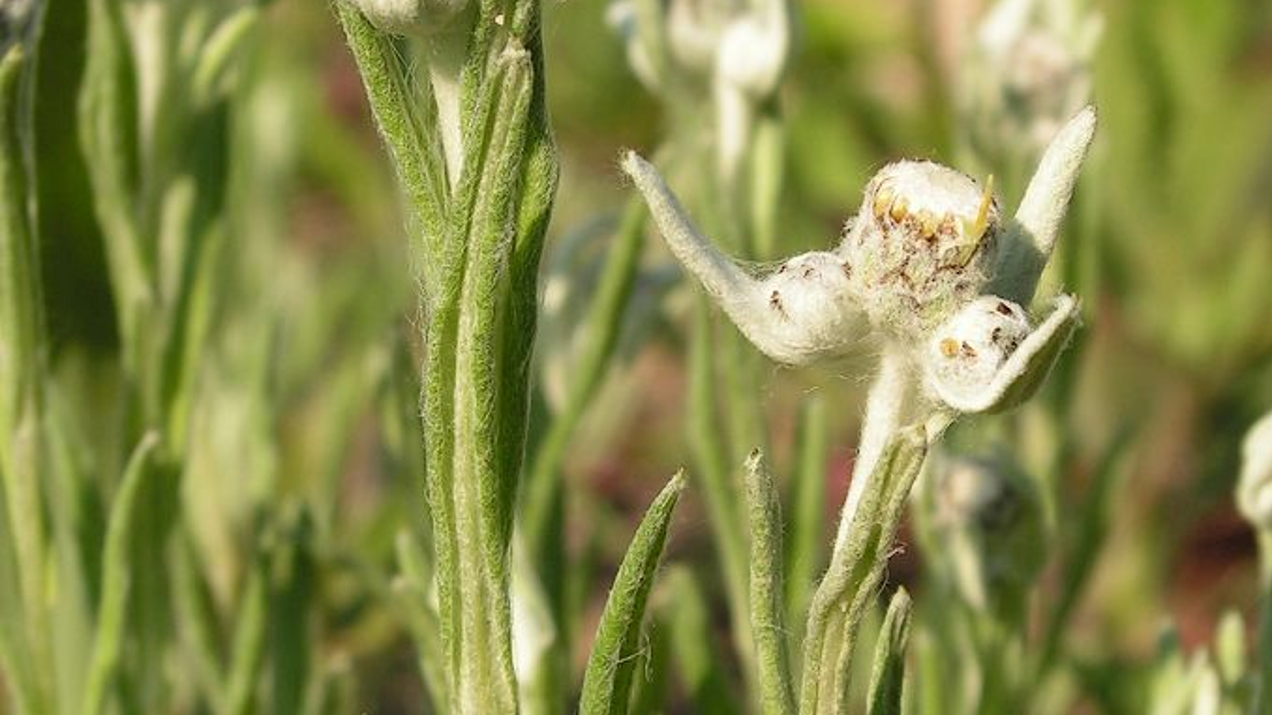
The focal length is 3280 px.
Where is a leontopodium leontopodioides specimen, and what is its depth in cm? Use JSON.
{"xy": [908, 289], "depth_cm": 17.2}
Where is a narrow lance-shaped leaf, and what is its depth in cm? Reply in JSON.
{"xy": [64, 42], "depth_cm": 25.0}
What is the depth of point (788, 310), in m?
0.171
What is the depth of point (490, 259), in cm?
17.6
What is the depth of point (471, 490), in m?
0.181
